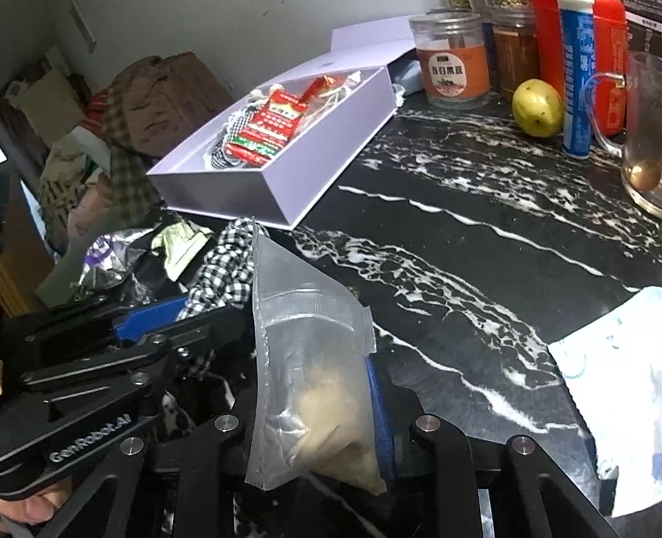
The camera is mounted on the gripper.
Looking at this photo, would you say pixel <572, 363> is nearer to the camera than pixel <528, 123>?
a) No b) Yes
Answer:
b
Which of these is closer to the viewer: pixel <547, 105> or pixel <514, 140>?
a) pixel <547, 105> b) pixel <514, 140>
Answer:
a
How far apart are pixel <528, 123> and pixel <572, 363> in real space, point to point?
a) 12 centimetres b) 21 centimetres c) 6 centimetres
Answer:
b
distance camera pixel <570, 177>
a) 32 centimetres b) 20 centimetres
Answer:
b
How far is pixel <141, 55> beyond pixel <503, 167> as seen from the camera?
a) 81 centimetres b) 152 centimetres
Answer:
a
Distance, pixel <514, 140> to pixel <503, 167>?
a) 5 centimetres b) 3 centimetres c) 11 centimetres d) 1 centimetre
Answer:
a
